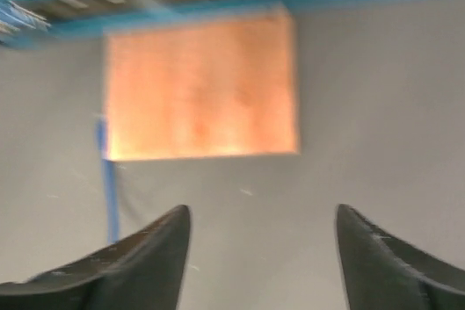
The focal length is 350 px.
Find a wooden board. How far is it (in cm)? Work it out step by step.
Position in the image: (206, 90)
Endpoints: (106, 90), (294, 80)
Span in the image = √((294 − 106)² + (90 − 80)²) = 188 px
Physical span ≈ 22.4 cm
Depth = focal length × physical span ÷ span in the image = 350 × 22.4 ÷ 188 = 41.7 cm
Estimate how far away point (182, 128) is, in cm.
39.9
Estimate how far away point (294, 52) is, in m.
0.40
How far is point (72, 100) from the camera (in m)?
0.42
